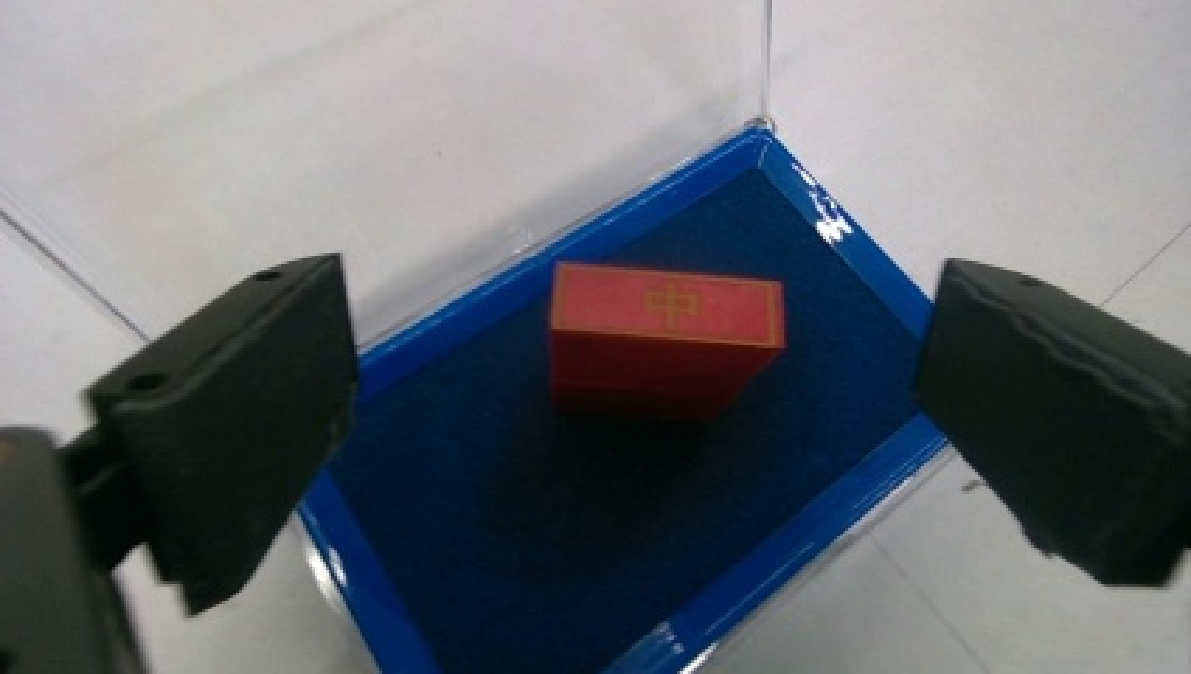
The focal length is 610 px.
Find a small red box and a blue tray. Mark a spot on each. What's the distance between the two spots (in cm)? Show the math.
Small red box: pixel (664, 338), depth ≈ 8.5 cm
Blue tray: pixel (605, 240), depth ≈ 13.4 cm
Offset in the image plane ≈ 2.3 cm
Depth offset = 13.4 − 8.5 = 4.9 cm
Straight-line distance = √(offset in the image plane² + depth offset²) = √(2.3² + 4.9²) = 5.4 cm
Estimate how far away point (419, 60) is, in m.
0.174
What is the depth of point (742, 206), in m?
0.142
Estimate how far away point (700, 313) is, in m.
0.086
